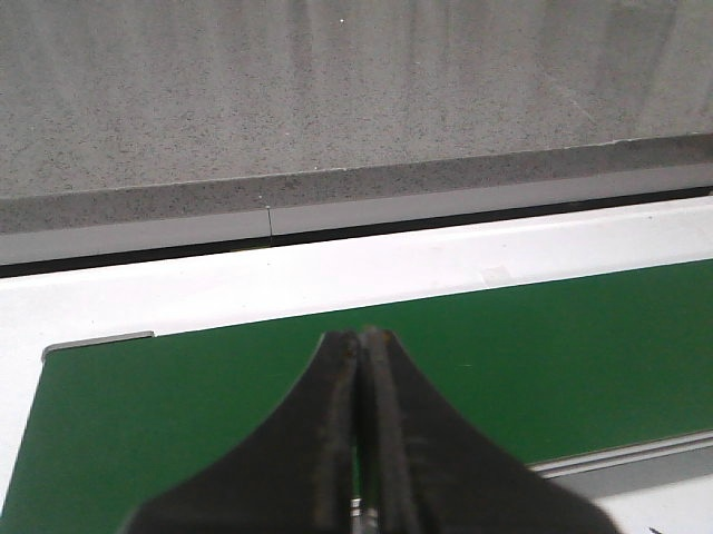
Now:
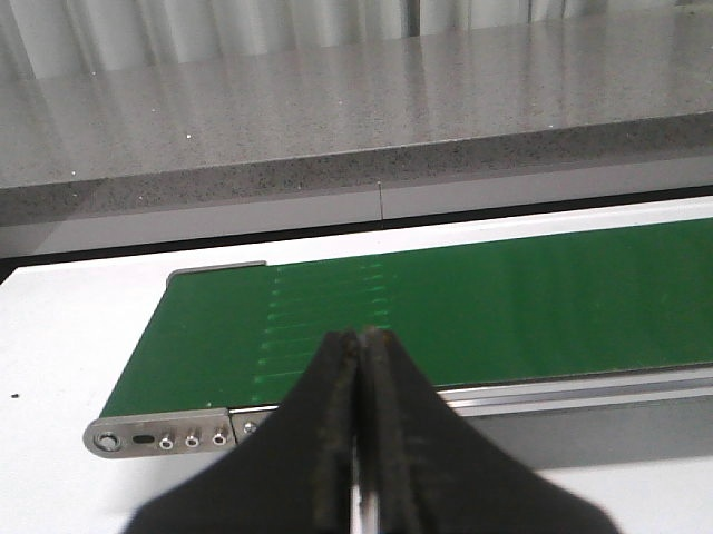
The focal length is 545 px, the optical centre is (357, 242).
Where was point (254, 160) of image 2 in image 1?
[130, 186]
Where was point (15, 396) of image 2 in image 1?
out of view
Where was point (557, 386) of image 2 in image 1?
hidden
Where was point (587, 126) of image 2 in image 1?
[467, 158]
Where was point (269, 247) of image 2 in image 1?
[150, 269]
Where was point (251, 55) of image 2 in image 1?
out of view
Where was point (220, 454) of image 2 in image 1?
out of view
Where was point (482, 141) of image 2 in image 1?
[371, 170]
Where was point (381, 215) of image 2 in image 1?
[270, 231]
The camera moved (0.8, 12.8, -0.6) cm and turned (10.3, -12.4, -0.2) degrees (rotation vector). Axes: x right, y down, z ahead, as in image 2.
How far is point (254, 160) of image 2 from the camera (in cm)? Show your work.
In image 1: (130, 186)
Lens distortion: small
Corrected for the turn = (130, 186) rotated by (-10.3, 12.4, 0.2) degrees = (259, 285)
Shift in y = 285 - 160 = 125 px
Pixels from centre = 285 - 242 = 43 px
Depth = (focal length × move down - pixels from centre × move ahead) / shift = (545 × 12.8 - 43 × (-0.6)) / 125 = (6976 - (-25.8)) / 125 = 7001.8 / 125 = 56.0 cm
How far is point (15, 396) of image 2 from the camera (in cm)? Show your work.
In image 1: out of view, so can't triangulate
Depth by eye ≈ 42.9 cm
